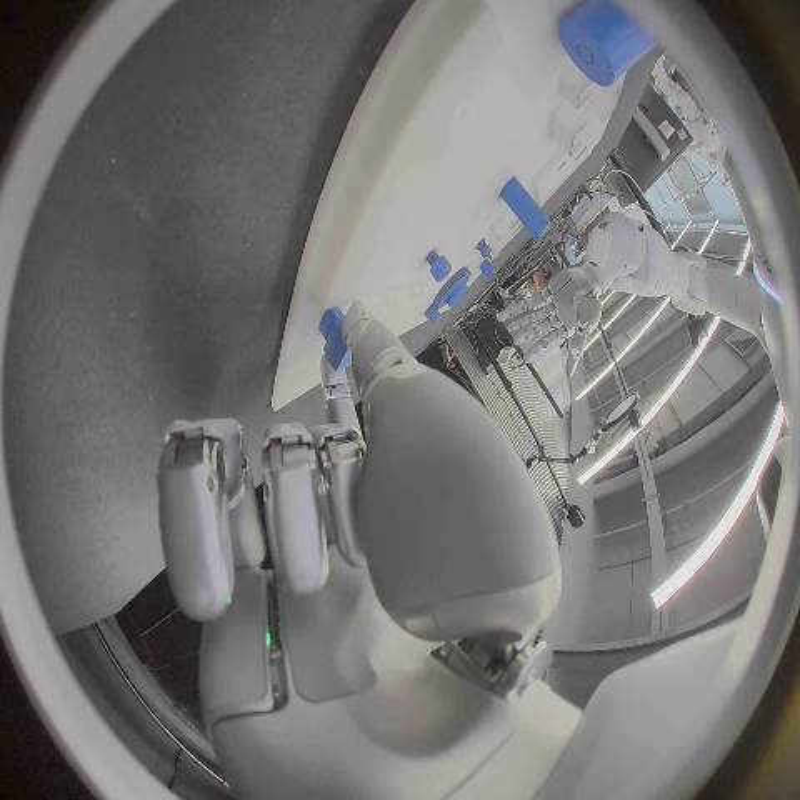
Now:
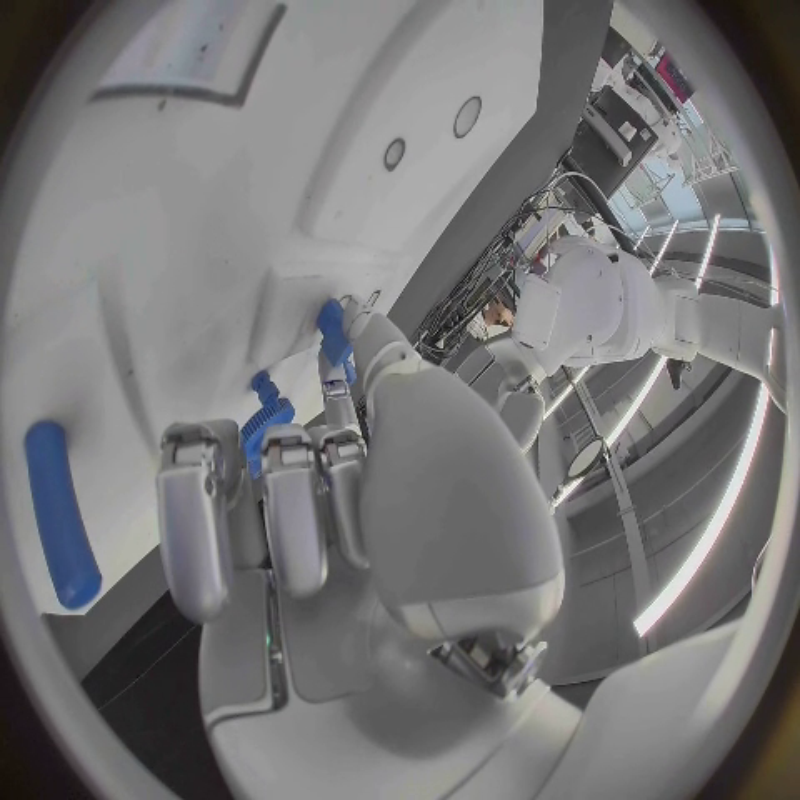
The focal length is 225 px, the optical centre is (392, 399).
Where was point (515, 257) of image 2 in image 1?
[567, 229]
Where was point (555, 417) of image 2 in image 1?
[588, 401]
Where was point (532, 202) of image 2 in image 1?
[586, 185]
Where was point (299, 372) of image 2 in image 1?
[478, 254]
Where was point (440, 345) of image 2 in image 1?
[507, 293]
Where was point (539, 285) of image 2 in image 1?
[599, 233]
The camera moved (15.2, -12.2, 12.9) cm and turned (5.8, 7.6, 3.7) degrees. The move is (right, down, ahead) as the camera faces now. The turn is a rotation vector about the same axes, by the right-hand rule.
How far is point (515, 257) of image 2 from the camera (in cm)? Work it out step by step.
In image 1: (567, 229)
Lens distortion: too large to triangulate
Depth ≈ 68.0 cm
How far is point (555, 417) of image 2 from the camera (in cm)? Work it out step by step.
In image 1: (588, 401)
Lens distortion: too large to triangulate
Depth ≈ 403.0 cm
